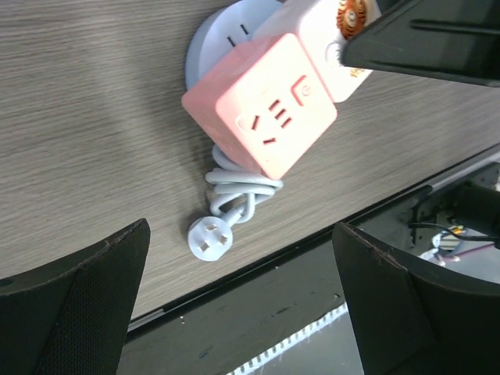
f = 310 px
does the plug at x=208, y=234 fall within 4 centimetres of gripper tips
no

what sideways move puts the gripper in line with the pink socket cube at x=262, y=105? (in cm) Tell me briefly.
1.0 centimetres right, more or less.

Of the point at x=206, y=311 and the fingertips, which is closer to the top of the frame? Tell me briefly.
The fingertips are closer to the top edge than the point at x=206, y=311.

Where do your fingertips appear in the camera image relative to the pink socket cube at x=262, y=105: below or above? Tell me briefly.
The fingertips appear below the pink socket cube at x=262, y=105 in the camera image.

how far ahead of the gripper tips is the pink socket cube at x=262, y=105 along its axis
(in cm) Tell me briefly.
Roughly 5.4 centimetres.

